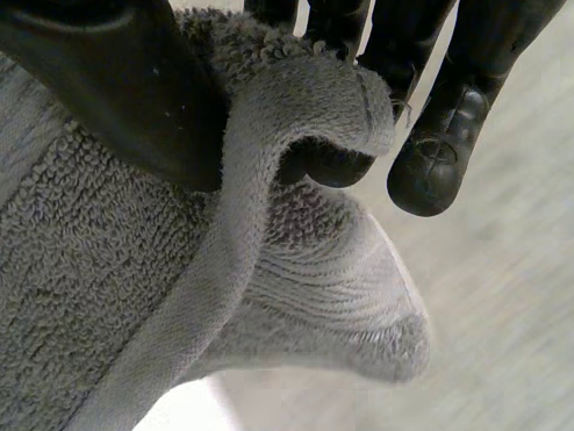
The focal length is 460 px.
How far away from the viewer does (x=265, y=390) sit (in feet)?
1.915

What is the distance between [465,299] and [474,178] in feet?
0.461

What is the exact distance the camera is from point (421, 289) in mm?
542

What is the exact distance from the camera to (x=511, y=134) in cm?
53.2

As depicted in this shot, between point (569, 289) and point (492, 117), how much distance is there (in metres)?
0.210

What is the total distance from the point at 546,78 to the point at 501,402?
36.9 centimetres

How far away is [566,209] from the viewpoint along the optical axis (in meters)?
0.506

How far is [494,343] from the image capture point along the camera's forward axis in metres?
0.512

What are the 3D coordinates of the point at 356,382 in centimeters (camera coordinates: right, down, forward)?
(8.3, 20.2, 55.2)

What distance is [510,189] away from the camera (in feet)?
1.724

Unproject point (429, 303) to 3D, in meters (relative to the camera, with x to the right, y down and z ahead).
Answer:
(0.166, 0.103, 0.537)

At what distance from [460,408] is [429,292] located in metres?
0.132

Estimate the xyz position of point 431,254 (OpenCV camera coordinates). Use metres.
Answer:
(0.170, 0.047, 0.543)

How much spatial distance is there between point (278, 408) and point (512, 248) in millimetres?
342

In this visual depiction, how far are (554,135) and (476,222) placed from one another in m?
0.129

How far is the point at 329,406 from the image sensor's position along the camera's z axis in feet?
1.830

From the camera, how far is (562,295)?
49.7 cm

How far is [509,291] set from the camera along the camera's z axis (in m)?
0.513
